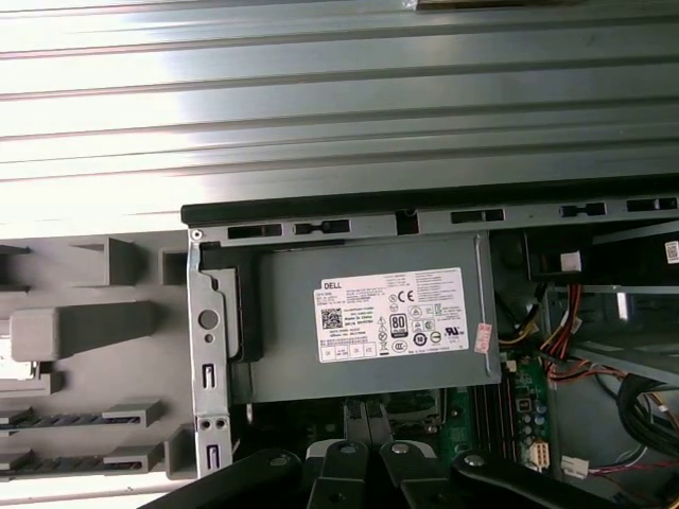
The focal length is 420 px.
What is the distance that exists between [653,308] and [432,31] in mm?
320

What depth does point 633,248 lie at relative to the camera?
0.868 ft

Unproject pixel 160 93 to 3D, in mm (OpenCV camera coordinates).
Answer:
(-165, -154, 384)

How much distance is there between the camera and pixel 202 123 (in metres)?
0.383

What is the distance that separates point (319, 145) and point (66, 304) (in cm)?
26.5

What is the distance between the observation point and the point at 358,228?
0.209m

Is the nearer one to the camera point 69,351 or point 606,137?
point 69,351

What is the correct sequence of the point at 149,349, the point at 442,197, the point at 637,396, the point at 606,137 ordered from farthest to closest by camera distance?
the point at 606,137 > the point at 149,349 > the point at 637,396 > the point at 442,197

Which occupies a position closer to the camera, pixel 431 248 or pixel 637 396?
pixel 431 248

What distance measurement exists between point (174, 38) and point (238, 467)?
1.332 feet

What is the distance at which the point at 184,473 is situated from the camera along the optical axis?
0.325 metres

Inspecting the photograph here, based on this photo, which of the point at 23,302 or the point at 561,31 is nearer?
the point at 23,302

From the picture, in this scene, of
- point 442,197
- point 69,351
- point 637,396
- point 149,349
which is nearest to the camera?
point 442,197

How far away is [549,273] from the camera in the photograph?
0.223 metres

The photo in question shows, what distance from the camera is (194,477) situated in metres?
0.326

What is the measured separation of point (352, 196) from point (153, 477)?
320mm

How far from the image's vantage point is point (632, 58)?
393 millimetres

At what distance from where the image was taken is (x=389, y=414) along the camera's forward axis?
0.343 meters

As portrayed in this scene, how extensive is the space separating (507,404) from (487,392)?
0.019 metres

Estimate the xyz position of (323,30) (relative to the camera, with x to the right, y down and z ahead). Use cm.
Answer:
(-1.6, -21.5, 39.0)

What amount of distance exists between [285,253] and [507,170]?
0.853ft

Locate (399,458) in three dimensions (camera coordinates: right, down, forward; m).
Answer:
(0.015, 0.051, 0.108)

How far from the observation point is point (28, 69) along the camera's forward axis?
0.383 meters
